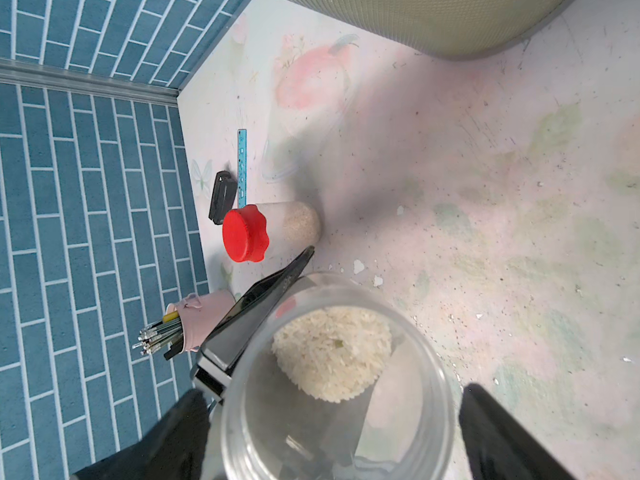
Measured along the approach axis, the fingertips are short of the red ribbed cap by 11 inches.
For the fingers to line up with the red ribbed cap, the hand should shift 4 inches left.
